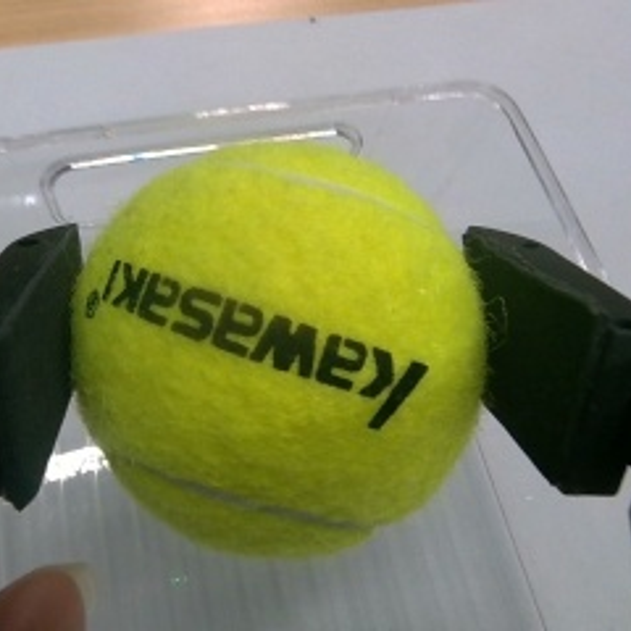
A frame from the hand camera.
The true width of the tennis ball at (277, 329) is 66 mm.
